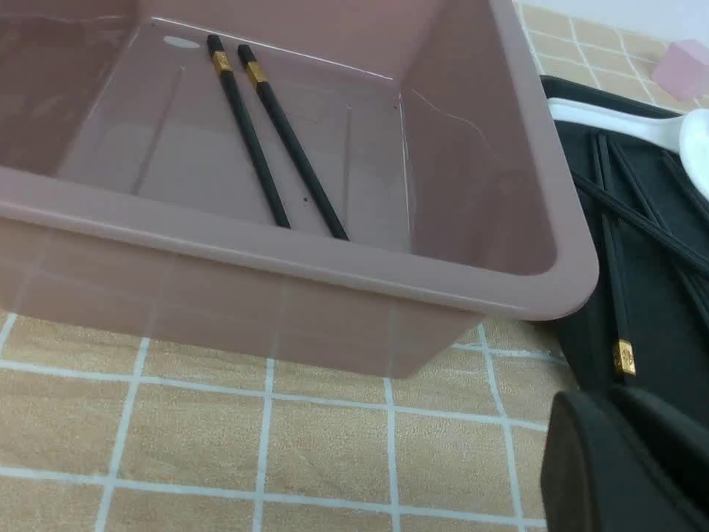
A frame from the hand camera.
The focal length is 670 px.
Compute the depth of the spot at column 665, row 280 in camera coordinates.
13.8 in.
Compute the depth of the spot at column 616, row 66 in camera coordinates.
21.7 in.
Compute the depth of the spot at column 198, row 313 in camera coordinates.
8.8 in.
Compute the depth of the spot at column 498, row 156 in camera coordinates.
10.7 in.
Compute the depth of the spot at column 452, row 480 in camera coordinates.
9.5 in.
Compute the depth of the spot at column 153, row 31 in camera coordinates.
15.7 in.
